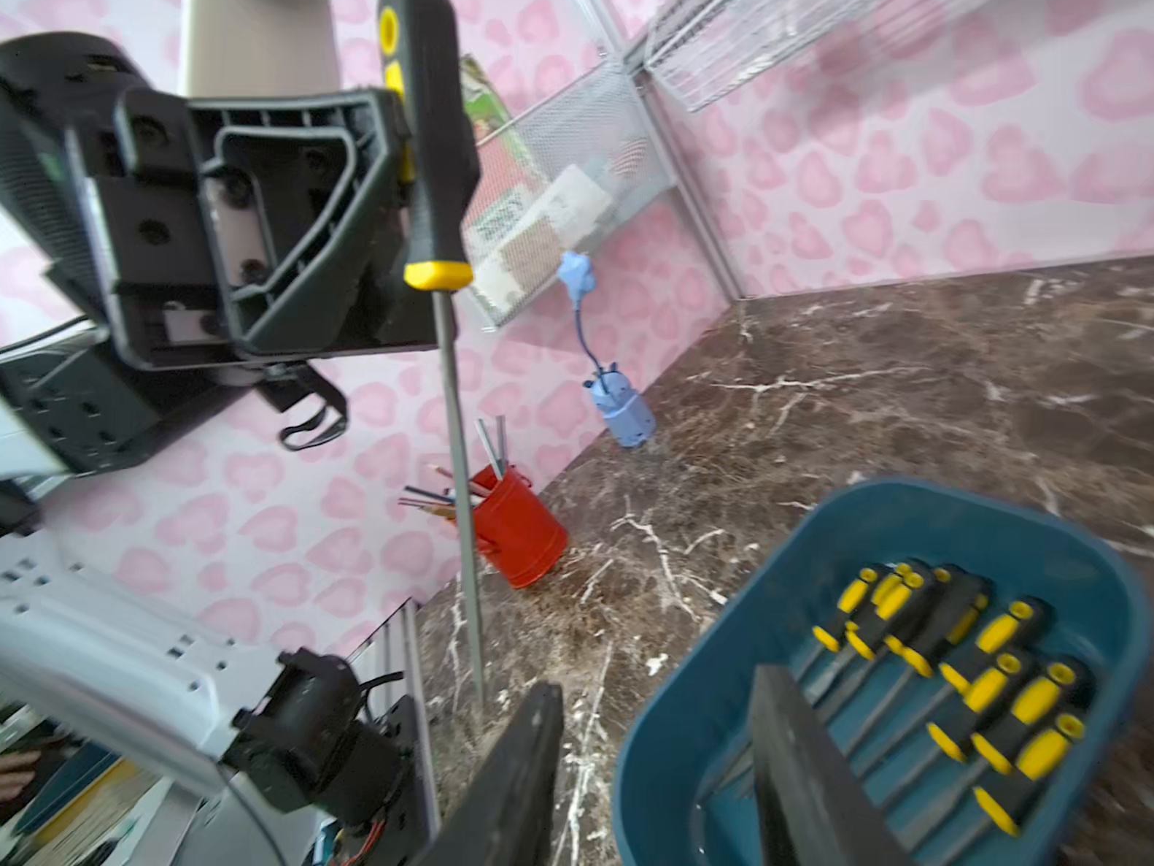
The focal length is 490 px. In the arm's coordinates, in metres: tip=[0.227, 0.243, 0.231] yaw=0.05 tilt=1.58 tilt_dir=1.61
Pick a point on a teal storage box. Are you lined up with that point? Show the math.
Teal storage box: pixel (888, 520)
Going straight down, the gripper lands: below the image
Error right in the image ≈ 0.084 m
Error up in the image ≈ 0.206 m
Image right, in the arm's axes = (cos(yaw), sin(yaw)) = (cos(0.05), sin(0.05)) = (0.999, 0.050)
Image up, in the arm's axes = (-sin(yaw), cos(yaw)) = (-0.050, 0.999)
Move = error right * image right + error up * image up = 0.084 * (0.999, 0.050) + 0.206 * (-0.050, 0.999) = (0.074, 0.210) m
Goal = tip + move = (0.227, 0.243) + (0.074, 0.210) = (0.301, 0.453) m
Length of the move = sqrt(0.074^2 + 0.210^2) = 0.223 m
Lined up (within 0.02 m)? 0.223 >= 0.02, so no
